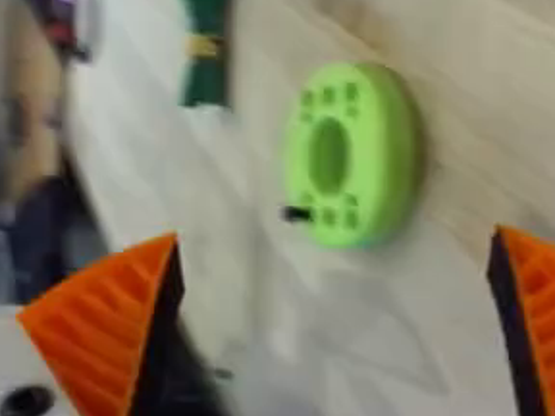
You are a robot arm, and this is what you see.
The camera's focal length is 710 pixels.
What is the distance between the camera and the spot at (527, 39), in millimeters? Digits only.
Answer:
247
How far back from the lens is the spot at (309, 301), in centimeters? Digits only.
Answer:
39.1
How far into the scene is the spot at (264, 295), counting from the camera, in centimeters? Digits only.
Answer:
44.0
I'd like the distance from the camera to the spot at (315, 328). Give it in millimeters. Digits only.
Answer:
385
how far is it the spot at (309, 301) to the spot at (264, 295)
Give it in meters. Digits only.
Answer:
0.055
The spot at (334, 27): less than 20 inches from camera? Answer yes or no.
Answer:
yes
